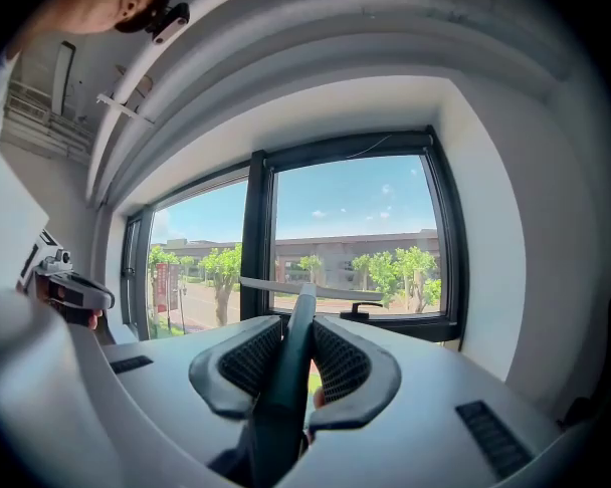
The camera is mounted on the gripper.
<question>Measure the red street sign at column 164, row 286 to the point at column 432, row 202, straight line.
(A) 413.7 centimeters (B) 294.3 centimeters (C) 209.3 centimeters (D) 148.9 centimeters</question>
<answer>C</answer>
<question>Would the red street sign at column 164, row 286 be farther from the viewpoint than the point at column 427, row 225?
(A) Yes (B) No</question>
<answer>A</answer>
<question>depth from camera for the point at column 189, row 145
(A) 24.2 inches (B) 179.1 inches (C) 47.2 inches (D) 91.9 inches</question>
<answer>A</answer>
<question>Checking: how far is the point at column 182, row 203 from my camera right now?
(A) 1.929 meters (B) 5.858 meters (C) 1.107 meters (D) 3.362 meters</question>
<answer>C</answer>
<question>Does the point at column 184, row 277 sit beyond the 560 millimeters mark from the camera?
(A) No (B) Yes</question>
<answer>B</answer>
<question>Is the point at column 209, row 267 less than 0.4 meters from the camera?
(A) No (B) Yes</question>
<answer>A</answer>
